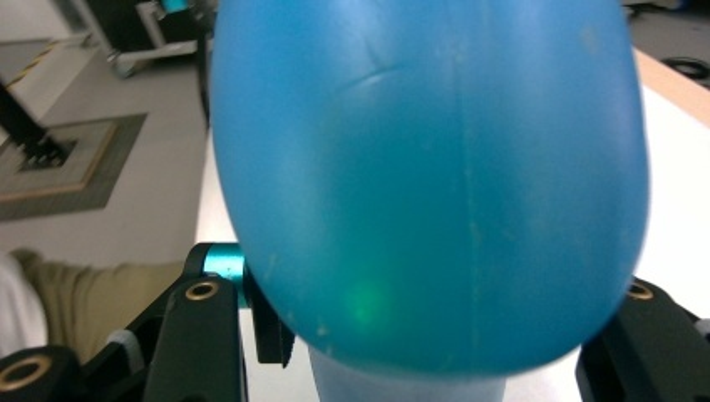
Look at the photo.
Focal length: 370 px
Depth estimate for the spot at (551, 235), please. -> 0.2 ft.
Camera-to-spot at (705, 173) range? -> 1.0 ft.
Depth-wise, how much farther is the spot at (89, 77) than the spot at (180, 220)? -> 2.7 ft.
